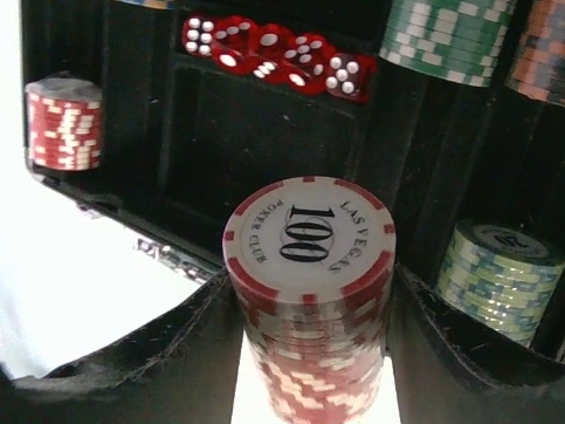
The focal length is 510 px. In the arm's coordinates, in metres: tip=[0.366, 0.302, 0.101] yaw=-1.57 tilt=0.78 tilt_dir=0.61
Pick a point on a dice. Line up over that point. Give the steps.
Dice: pixel (350, 68)
Going straight down, the gripper lands at: (402, 216)
Offset right in the image ≈ -0.018 m
Offset up in the image ≈ 0.060 m
Image right, in the arm's axes = (cos(yaw), sin(yaw)) = (cos(-1.57), sin(-1.57)) = (0.001, -1.000)
Image up, in the arm's axes = (-sin(yaw), cos(yaw)) = (1.000, 0.001)
Move = offset right × image right + offset up × image up = -0.018 × (0.001, -1.000) + 0.060 × (1.000, 0.001) = (0.060, 0.018) m
Target = tip + move = (0.366, 0.302) + (0.060, 0.018) = (0.426, 0.320) m
Length of the move = √(0.060² + 0.018²) = 0.063 m
Lined up to begin with (within 0.02 m)? 0.063 ≥ 0.02, so no
